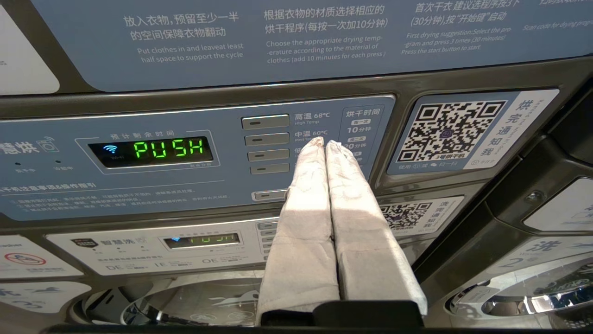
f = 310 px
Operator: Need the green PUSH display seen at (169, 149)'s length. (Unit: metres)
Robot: 0.070 metres
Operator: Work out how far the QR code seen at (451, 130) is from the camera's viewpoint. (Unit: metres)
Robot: 0.223 metres
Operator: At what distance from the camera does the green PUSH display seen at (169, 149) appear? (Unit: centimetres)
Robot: 19.1 centimetres
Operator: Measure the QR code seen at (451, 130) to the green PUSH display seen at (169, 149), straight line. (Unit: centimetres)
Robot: 19.7 centimetres
